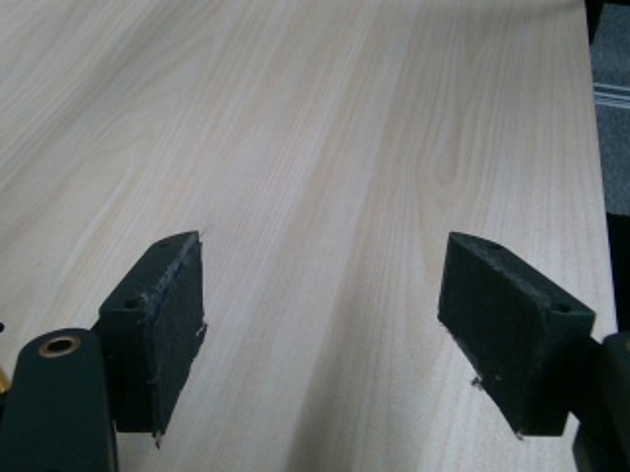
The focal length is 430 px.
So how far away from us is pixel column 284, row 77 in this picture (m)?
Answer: approx. 0.261 meters
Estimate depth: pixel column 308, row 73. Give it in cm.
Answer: approx. 26.2 centimeters
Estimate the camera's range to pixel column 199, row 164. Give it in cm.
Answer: approx. 22.1 centimeters
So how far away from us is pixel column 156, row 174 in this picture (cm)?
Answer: approx. 21.7 centimeters
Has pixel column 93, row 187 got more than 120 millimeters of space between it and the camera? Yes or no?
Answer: yes
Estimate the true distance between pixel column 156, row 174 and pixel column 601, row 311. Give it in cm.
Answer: approx. 20.9 centimeters
